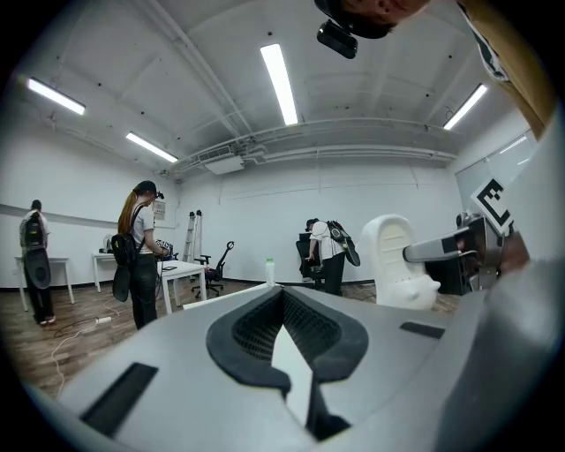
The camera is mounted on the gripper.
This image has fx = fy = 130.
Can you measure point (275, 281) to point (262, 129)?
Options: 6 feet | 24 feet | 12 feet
12 feet
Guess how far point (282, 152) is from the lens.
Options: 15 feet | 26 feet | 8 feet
8 feet
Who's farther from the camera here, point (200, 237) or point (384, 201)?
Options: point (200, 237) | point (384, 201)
point (200, 237)
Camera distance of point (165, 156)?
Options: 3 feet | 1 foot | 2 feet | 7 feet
7 feet
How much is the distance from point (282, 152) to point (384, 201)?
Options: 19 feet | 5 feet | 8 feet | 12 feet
8 feet
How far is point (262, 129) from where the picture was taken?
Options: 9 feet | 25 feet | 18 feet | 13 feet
9 feet
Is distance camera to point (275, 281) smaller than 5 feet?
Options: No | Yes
No
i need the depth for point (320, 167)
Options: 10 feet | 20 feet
10 feet
